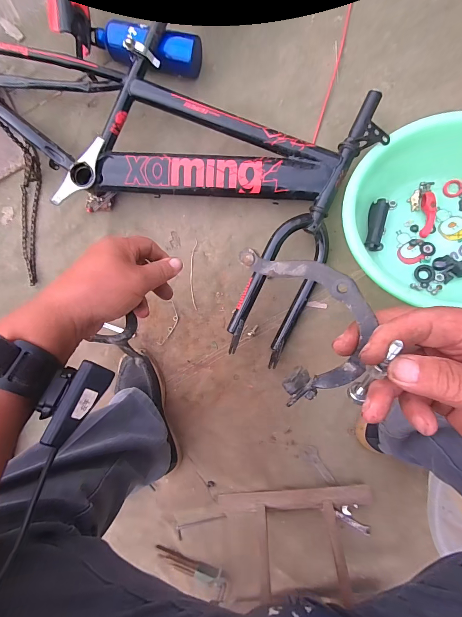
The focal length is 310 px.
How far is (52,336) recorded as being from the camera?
242 millimetres

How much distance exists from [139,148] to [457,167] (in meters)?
0.641

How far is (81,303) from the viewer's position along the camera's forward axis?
0.838 feet

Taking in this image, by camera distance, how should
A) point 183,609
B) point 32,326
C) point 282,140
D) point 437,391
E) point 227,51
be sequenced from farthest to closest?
point 227,51, point 282,140, point 183,609, point 32,326, point 437,391

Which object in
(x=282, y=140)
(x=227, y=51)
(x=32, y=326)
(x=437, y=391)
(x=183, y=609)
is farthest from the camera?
(x=227, y=51)

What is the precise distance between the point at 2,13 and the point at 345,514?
4.288 ft

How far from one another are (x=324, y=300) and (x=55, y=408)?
542 mm

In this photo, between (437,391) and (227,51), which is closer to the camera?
(437,391)

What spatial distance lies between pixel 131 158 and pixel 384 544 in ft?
3.103

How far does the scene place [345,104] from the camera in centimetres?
64.6

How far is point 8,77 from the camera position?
2.143ft

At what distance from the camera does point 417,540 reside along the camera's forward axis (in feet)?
2.128

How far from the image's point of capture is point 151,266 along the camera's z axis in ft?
1.003

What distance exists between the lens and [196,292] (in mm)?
678

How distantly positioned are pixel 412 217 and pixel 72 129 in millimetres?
760

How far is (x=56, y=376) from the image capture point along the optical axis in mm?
251

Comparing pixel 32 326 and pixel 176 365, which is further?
pixel 176 365

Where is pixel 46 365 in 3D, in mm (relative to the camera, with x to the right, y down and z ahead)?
(-141, 43, 235)

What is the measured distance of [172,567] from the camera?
26.72 inches

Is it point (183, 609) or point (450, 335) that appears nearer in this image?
point (450, 335)

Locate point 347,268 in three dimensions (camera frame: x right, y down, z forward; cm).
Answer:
(25.2, -8.6, 66.8)

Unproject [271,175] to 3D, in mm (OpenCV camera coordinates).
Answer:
(79, -256, 595)

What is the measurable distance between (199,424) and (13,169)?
2.296 feet
